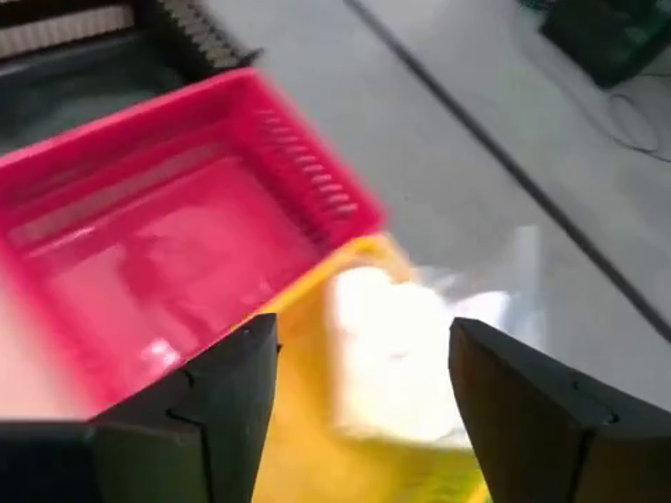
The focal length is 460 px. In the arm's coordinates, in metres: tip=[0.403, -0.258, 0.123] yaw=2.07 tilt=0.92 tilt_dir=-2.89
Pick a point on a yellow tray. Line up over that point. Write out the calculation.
Yellow tray: at (291, 447)
Where the gripper would land: (258, 421)
Gap right in the image ≈ 0.017 m
Gap up in the image ≈ -0.011 m
Image right, in the arm's axes = (cos(yaw), sin(yaw)) = (cos(2.07), sin(2.07)) = (-0.479, 0.878)
Image up, in the arm's axes = (-sin(yaw), cos(yaw)) = (-0.878, -0.479)
Move = gap right × image right + gap up × image up = 0.017 × (-0.479, 0.878) + (-0.011) × (-0.878, -0.479) = (0.002, 0.020) m
Goal = tip + move = (0.403, -0.258) + (0.002, 0.020) = (0.405, -0.238) m
Distance to move = √(0.002² + 0.020²) = 0.02010 m
Lined up before the move (within 0.02 m)? 0.02010 ≥ 0.02, so no
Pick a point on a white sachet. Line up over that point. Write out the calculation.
White sachet: at (393, 348)
Where the gripper would land: (258, 421)
Gap right in the image ≈ 0.040 m
Gap up in the image ≈ 0.019 m
Image right, in the arm's axes = (cos(yaw), sin(yaw)) = (cos(2.07), sin(2.07)) = (-0.479, 0.878)
Image up, in the arm's axes = (-sin(yaw), cos(yaw)) = (-0.878, -0.479)
Move = gap right × image right + gap up × image up = 0.040 × (-0.479, 0.878) + 0.019 × (-0.878, -0.479) = (-0.036, 0.026) m
Goal = tip + move = (0.403, -0.258) + (-0.036, 0.026) = (0.367, -0.232) m
Distance to move = √((-0.036)² + 0.026²) = 0.044 m
Lined up before the move (within 0.02 m)? 0.044 ≥ 0.02, so no
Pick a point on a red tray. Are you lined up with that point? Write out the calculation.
Red tray: at (153, 222)
Where the gripper would land: (258, 421)
Gap right in the image ≈ -0.065 m
Gap up in the image ≈ 0.097 m
Image right, in the arm's axes = (cos(yaw), sin(yaw)) = (cos(2.07), sin(2.07)) = (-0.479, 0.878)
Image up, in the arm's axes = (-sin(yaw), cos(yaw)) = (-0.878, -0.479)
Move = gap right × image right + gap up × image up = -0.065 × (-0.479, 0.878) + 0.097 × (-0.878, -0.479) = (-0.054, -0.104) m
Goal = tip + move = (0.403, -0.258) + (-0.054, -0.104) = (0.349, -0.362) m
Distance to move = √((-0.054)² + (-0.104)²) = 0.117 m
Lined up (within 0.02 m)? 0.117 ≥ 0.02, so no
